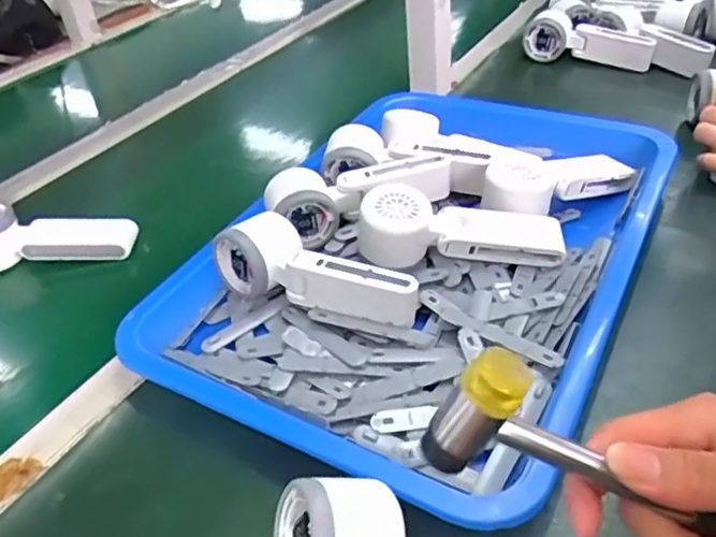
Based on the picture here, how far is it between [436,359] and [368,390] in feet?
0.175

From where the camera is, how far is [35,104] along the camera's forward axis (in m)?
1.246

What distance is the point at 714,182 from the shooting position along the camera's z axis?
613mm

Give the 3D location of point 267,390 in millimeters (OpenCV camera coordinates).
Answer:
(-63, 85, 441)

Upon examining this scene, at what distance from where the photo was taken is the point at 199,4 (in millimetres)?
1374

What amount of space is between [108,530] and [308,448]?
0.439 ft

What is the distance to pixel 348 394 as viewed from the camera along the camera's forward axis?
0.439 metres

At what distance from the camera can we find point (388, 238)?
0.498 meters

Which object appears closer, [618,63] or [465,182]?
[465,182]

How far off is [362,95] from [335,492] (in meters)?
1.147

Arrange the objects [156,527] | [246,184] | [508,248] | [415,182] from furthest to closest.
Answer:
[246,184], [415,182], [508,248], [156,527]

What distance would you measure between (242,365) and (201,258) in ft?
0.344

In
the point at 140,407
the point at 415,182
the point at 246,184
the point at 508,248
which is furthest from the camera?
the point at 246,184

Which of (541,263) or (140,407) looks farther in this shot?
(541,263)

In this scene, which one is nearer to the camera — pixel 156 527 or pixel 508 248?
pixel 156 527

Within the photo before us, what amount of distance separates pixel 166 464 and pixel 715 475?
12.72 inches

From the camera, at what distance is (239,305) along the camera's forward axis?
1.710 ft

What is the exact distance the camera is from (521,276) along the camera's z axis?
1.685 feet

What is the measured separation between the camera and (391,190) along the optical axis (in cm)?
51.8

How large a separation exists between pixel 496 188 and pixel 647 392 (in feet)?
0.652

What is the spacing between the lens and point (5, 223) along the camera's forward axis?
621 mm

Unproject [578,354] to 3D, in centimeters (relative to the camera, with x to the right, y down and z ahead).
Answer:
(14.7, 5.8, 42.5)

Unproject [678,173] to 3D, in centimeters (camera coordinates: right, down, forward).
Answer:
(31.5, -9.3, 62.2)
